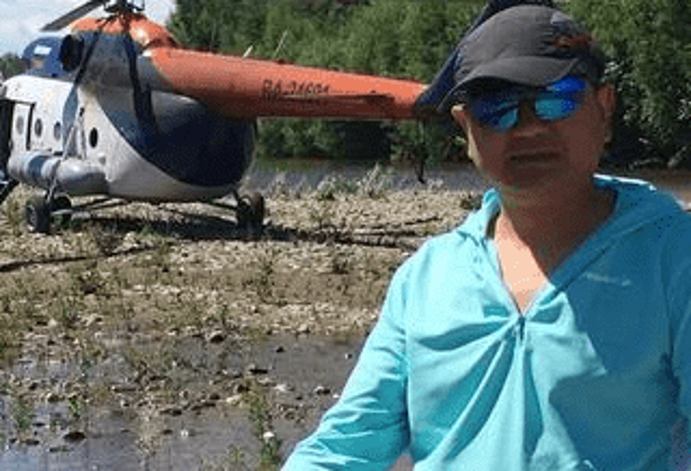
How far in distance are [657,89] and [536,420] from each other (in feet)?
190

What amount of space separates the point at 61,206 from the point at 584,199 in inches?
841

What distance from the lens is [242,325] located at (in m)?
16.7

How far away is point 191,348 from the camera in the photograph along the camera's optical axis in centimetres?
1570

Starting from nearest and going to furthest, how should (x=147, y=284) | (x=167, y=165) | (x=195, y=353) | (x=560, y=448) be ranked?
(x=560, y=448), (x=195, y=353), (x=147, y=284), (x=167, y=165)

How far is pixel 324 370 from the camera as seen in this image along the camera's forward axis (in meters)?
14.7

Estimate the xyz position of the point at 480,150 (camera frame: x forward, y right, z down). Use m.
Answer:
(3.13, 0.24, -0.15)

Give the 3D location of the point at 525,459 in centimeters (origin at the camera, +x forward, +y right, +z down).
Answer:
(296, 31, 38)

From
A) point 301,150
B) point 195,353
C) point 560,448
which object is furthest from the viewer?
point 301,150

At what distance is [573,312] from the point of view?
2971 mm

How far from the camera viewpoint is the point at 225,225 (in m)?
24.5

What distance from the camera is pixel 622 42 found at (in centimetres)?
6257

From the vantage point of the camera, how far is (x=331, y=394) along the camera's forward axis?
45.1 feet

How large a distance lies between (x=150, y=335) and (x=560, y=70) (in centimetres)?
1353

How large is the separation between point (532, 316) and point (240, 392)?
36.1 feet

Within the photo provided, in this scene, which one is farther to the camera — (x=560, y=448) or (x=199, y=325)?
(x=199, y=325)

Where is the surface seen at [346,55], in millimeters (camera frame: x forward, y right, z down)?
(77153, 34, -8063)

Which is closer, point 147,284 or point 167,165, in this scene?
point 147,284

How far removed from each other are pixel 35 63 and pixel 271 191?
7363mm

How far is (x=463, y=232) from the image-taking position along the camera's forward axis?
10.7 feet

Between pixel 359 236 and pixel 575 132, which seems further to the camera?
pixel 359 236

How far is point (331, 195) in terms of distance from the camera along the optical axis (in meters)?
29.7

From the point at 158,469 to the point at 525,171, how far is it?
28.3 feet
